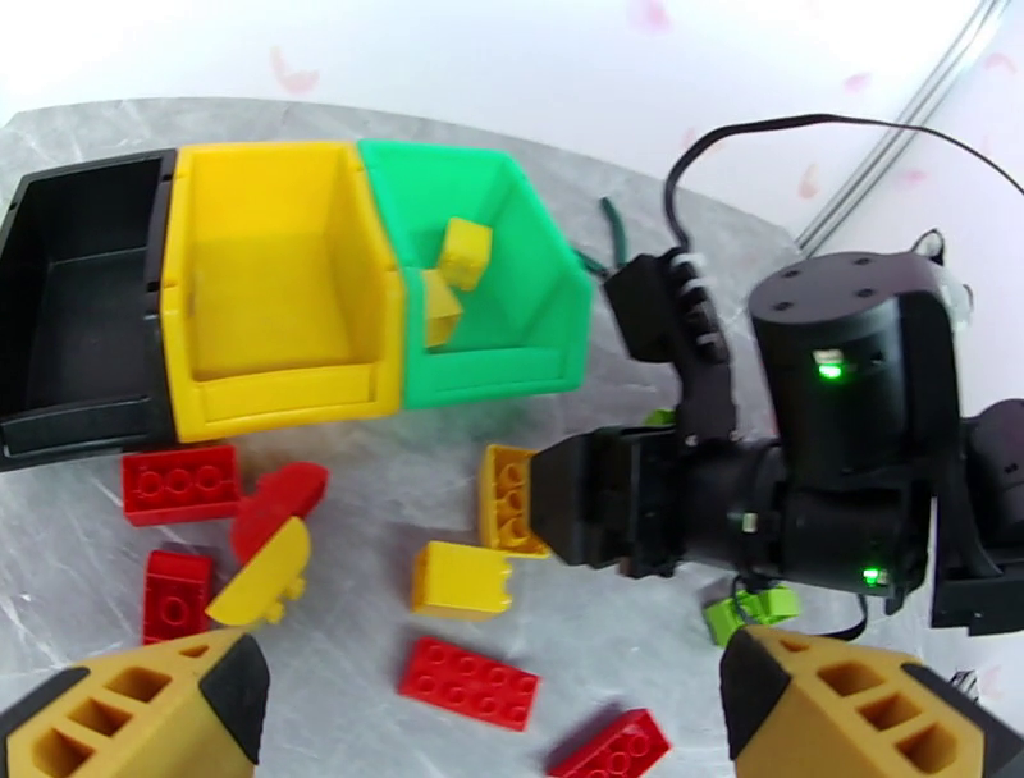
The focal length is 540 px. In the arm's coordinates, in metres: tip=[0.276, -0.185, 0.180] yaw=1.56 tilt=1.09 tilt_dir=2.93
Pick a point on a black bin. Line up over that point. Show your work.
Black bin: pixel (76, 422)
Spot straight below the gripper: (372, 688)
Offset right in the image ≈ -0.169 m
Offset up in the image ≈ 0.091 m
Image right, in the arm's axes = (cos(yaw), sin(yaw)) = (cos(1.56), sin(1.56)) = (0.011, 1.000)
Image up, in the arm's axes = (-sin(yaw), cos(yaw)) = (-1.000, 0.011)
Move = offset right * image right + offset up * image up = -0.169 * (0.011, 1.000) + 0.091 * (-1.000, 0.011) = (-0.093, -0.168) m
Target = tip + move = (0.276, -0.185) + (-0.093, -0.168) = (0.183, -0.353) m
Length of the move = sqrt((-0.093)^2 + (-0.168)^2) = 0.192 m
Already lined up (within 0.02 m)? 0.192 >= 0.02, so no
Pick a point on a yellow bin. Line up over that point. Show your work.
Yellow bin: pixel (283, 384)
Spot straight below the gripper: (372, 688)
Offset right in the image ≈ -0.063 m
Offset up in the image ≈ 0.135 m
Image right, in the arm's axes = (cos(yaw), sin(yaw)) = (cos(1.56), sin(1.56)) = (0.011, 1.000)
Image up, in the arm's axes = (-sin(yaw), cos(yaw)) = (-1.000, 0.011)
Move = offset right * image right + offset up * image up = -0.063 * (0.011, 1.000) + 0.135 * (-1.000, 0.011) = (-0.136, -0.062) m
Target = tip + move = (0.276, -0.185) + (-0.136, -0.062) = (0.140, -0.247) m
Length of the move = sqrt((-0.136)^2 + (-0.062)^2) = 0.149 m
Already lined up (within 0.02 m)? 0.149 >= 0.02, so no
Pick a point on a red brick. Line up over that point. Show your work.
Red brick: pixel (179, 484)
Spot straight below the gripper: (372, 688)
Offset right in the image ≈ -0.109 m
Offset up in the image ≈ 0.083 m
Image right, in the arm's axes = (cos(yaw), sin(yaw)) = (cos(1.56), sin(1.56)) = (0.011, 1.000)
Image up, in the arm's axes = (-sin(yaw), cos(yaw)) = (-1.000, 0.011)
Move = offset right * image right + offset up * image up = -0.109 * (0.011, 1.000) + 0.083 * (-1.000, 0.011) = (-0.084, -0.108) m
Target = tip + move = (0.276, -0.185) + (-0.084, -0.108) = (0.192, -0.293) m
Length of the move = sqrt((-0.084)^2 + (-0.108)^2) = 0.137 m
Already lined up (within 0.02 m)? 0.137 >= 0.02, so no
